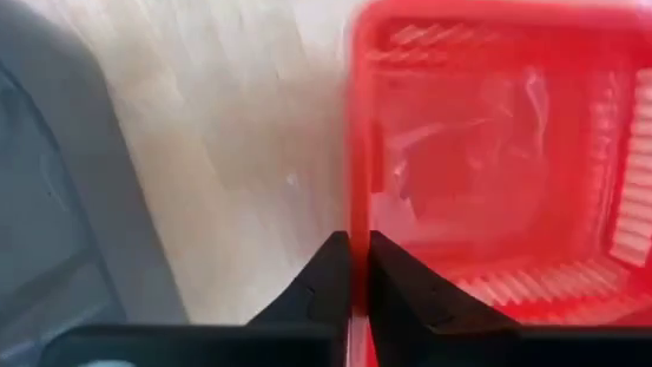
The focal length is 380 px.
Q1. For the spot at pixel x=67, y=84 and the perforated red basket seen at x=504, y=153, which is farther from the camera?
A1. The perforated red basket seen at x=504, y=153.

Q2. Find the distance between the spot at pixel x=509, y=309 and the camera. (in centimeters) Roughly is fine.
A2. Depth: 16 cm.

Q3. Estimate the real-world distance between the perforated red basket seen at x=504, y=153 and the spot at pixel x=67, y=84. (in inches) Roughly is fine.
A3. ~6 in

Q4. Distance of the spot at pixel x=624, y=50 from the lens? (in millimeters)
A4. 148 mm, roughly.

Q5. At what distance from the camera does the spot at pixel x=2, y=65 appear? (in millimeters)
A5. About 122 mm.

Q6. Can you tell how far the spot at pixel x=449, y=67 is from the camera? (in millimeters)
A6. I'd say 139 mm.

